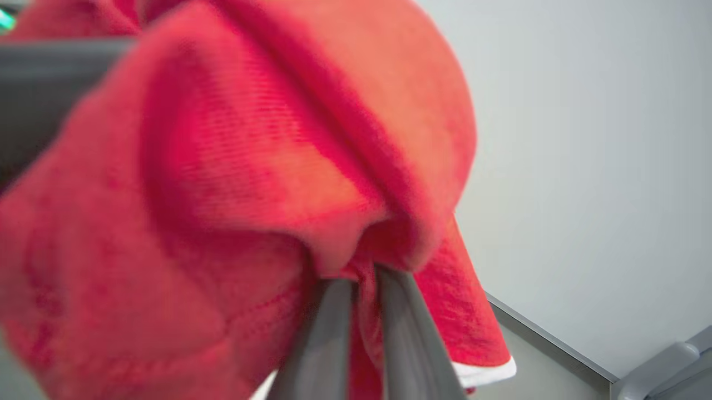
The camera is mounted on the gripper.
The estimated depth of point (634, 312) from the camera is 480 mm.
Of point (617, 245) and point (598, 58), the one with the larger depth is point (617, 245).
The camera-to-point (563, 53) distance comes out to 429 mm.
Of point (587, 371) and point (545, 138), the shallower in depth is point (545, 138).
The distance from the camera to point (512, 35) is 461 mm.
